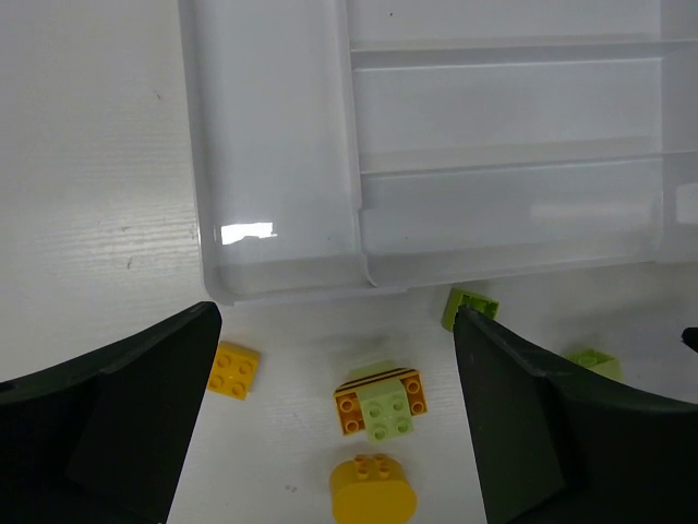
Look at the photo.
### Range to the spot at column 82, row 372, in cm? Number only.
8.5

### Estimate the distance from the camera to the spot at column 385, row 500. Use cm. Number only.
31.4

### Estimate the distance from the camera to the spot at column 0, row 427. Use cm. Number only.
6.0

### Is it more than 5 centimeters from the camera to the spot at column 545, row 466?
yes

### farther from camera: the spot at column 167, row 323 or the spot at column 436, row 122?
spot at column 436, row 122

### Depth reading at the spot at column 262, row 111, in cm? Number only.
30.8

